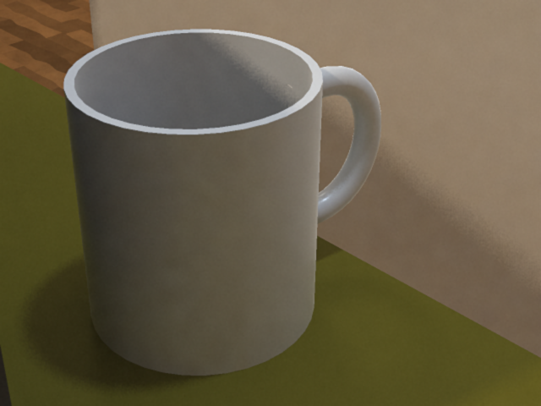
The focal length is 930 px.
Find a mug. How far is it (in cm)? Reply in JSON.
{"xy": [206, 199], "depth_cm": 25.6}
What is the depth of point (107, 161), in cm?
25.7
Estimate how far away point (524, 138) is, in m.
0.55
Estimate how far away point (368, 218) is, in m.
0.67
